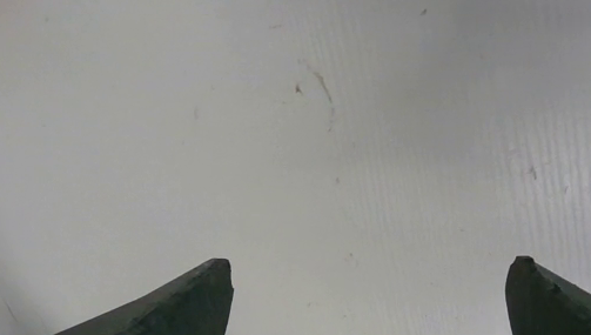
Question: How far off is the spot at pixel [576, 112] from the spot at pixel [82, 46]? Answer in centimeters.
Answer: 31.1

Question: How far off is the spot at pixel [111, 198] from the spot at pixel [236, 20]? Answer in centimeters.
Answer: 18.7

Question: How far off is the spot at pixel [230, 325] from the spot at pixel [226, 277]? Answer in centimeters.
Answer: 28.4

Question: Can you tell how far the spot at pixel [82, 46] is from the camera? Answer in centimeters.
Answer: 36.3

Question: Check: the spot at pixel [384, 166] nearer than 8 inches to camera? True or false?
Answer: False.

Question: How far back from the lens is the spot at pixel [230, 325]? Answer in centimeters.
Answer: 41.1

